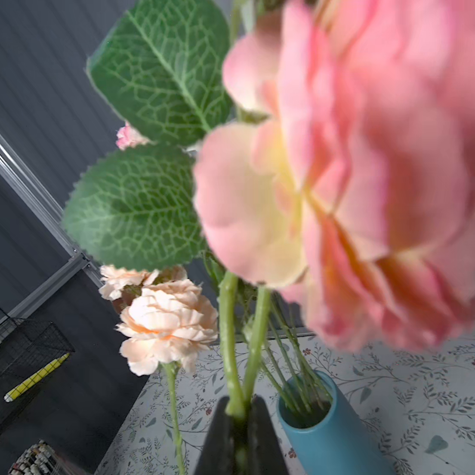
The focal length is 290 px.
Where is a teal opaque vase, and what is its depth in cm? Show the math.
Position in the image: (350, 473)
Opposite edges: (308, 474), (370, 435)
Span in pixels = sqrt((370 - 308)**2 + (474 - 435)**2) = 73 px
Physical span ~ 8.3 cm
Distance from the camera = focal length * physical span / span in pixels = 290 * 8.3 / 73 = 33.0 cm
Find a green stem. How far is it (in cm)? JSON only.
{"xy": [236, 410], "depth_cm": 8.3}
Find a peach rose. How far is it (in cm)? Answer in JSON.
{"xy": [170, 318], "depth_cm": 21.5}
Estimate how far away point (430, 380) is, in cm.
47.7
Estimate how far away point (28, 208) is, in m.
0.76
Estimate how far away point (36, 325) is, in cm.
70.8
